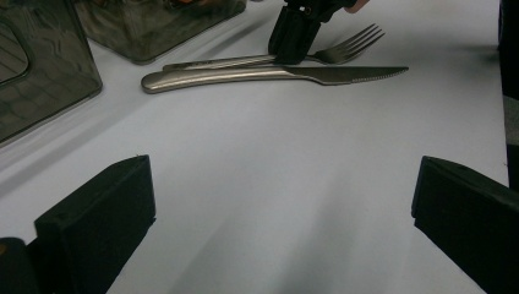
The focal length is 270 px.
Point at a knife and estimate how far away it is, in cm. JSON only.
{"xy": [159, 82], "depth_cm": 19.0}
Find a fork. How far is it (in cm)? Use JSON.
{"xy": [340, 53], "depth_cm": 25.1}
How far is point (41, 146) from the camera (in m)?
0.150
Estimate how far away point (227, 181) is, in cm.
15.0
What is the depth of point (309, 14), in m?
0.198
